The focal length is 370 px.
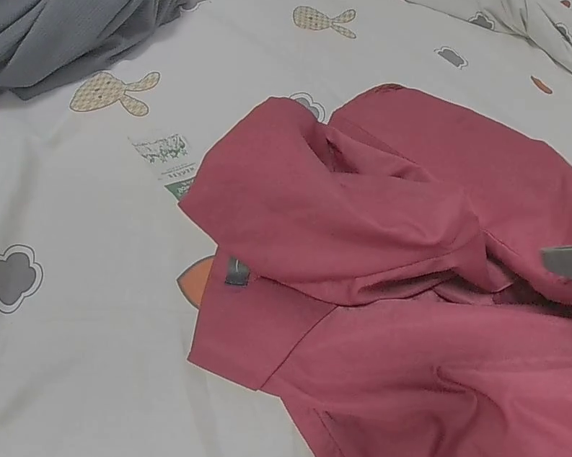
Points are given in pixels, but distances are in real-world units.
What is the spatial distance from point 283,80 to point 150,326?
262 millimetres

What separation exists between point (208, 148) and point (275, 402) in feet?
0.690

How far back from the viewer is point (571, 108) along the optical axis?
1.417 ft

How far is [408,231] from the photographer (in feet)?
0.628

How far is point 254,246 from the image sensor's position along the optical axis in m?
0.222

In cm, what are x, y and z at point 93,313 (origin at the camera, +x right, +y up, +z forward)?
(-13.3, -5.2, 25.2)

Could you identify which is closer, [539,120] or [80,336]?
[80,336]

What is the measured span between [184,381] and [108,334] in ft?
0.199

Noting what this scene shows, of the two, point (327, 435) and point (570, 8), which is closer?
point (327, 435)

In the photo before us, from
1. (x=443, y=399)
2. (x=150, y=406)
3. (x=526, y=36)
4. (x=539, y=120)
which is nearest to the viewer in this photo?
(x=443, y=399)

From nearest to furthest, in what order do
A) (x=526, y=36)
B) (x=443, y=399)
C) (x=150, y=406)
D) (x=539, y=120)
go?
(x=443, y=399)
(x=150, y=406)
(x=539, y=120)
(x=526, y=36)

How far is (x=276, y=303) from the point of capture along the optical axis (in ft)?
0.800

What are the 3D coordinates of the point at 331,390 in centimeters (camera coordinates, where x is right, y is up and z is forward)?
(2.4, -9.7, 21.4)

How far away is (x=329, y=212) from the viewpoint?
0.651 ft

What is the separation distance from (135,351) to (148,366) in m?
0.013

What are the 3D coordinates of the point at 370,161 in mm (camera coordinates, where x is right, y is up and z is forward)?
(54, 46, 246)

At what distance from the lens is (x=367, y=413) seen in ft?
0.673

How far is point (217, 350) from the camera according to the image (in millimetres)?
234

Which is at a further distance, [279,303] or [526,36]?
[526,36]

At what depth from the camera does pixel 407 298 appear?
221 millimetres

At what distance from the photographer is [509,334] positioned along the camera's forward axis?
179 millimetres

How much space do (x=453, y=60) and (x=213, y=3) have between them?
12.12 inches

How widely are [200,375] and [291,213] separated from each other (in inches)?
4.69
